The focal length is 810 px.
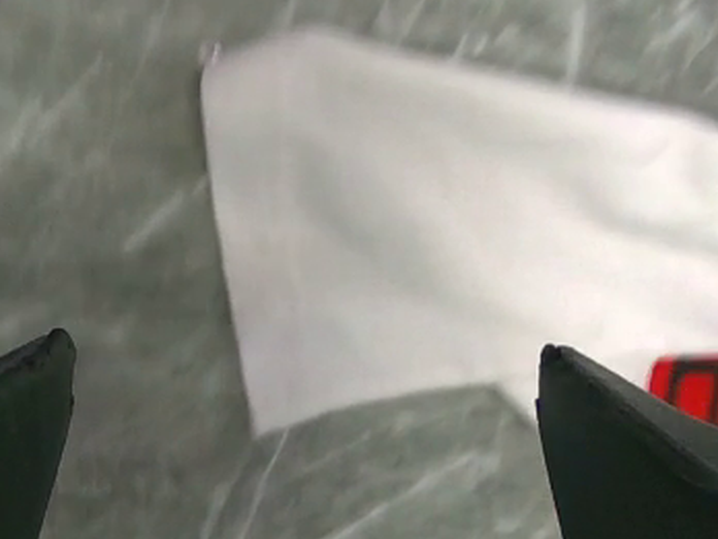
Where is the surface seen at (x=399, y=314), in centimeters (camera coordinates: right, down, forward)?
(1.4, 1.6, 29.4)

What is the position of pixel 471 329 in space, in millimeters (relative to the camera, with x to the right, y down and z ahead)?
(43, 23, 309)

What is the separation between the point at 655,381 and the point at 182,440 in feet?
0.65

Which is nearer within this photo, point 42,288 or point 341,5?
point 42,288

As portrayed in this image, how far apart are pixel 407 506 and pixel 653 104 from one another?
7.70 inches

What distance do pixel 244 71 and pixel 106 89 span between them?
4.5cm

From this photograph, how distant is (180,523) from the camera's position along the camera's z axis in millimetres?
262

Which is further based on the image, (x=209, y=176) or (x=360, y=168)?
(x=360, y=168)

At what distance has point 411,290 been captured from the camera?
0.30 m

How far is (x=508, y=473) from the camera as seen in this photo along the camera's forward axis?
1.062 feet

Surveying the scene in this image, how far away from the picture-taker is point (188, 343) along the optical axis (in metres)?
0.26

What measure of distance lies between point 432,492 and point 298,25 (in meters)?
0.18

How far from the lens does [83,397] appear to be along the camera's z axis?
0.24m

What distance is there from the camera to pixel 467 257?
30.6 cm

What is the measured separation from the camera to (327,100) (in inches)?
10.79

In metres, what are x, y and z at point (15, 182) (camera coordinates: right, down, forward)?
(-0.099, -0.025, 0.230)

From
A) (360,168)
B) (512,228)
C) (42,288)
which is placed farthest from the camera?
(512,228)

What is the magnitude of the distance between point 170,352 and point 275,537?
0.08 metres

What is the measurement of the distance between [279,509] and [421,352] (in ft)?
0.25

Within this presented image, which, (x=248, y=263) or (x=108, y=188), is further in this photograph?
(x=248, y=263)

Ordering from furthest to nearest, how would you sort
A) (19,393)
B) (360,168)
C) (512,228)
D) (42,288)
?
(512,228) > (360,168) > (42,288) > (19,393)

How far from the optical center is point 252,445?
0.891 ft

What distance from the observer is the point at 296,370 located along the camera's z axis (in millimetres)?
277
